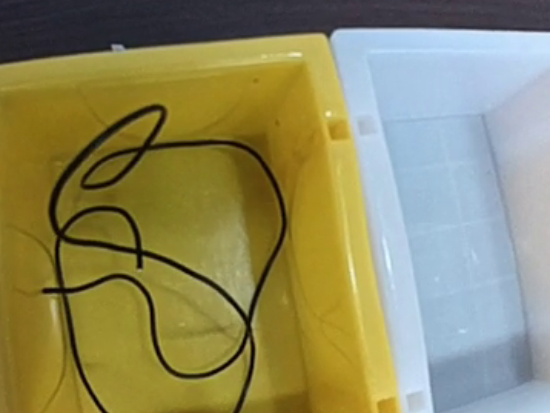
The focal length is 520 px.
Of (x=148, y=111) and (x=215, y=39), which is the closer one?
(x=148, y=111)

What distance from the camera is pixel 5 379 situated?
0.420ft

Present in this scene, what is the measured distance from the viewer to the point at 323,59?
164 millimetres

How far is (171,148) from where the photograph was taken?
22.6cm

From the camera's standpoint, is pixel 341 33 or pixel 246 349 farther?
pixel 246 349

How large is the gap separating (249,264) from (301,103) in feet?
0.265

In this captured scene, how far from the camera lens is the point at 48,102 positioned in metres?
0.155

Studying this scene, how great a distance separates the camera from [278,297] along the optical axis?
22.4 cm

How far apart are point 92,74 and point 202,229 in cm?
9.3

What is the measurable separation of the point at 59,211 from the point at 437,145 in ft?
0.604

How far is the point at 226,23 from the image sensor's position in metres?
0.246

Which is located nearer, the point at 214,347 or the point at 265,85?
the point at 265,85

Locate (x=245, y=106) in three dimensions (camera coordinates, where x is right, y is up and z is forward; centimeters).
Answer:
(-1.1, 3.8, 19.5)

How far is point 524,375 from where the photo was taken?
0.240 metres

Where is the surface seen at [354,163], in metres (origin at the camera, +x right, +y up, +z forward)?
(0.025, 0.013, 0.160)

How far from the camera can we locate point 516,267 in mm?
249
